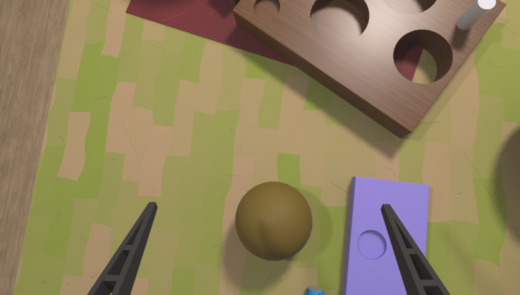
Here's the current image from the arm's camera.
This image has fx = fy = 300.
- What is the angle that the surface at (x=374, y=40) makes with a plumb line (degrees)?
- 90 deg
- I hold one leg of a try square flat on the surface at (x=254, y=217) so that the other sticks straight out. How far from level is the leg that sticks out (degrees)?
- 66 deg
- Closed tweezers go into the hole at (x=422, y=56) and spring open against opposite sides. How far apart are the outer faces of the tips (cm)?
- 4.9 cm
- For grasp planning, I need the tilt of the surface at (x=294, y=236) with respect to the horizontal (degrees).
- 37 deg
